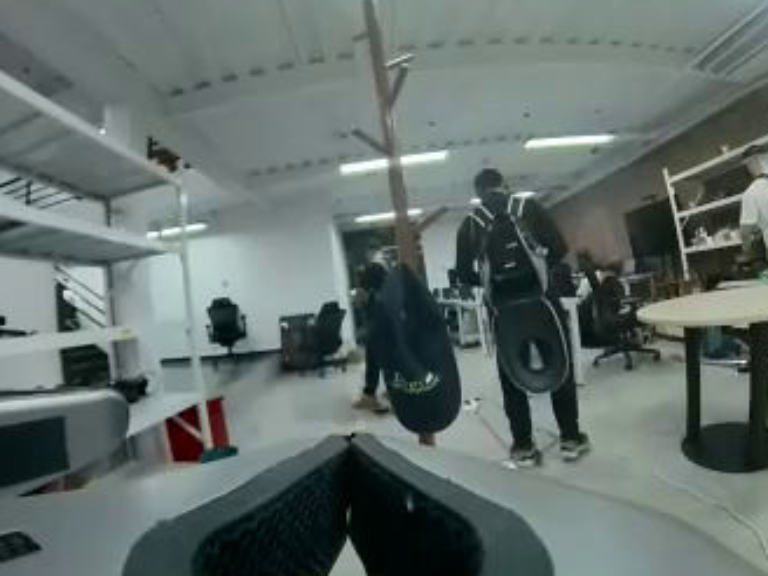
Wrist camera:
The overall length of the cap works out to two hundred eighty-one millimetres.
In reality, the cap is one hundred seventeen millimetres wide.
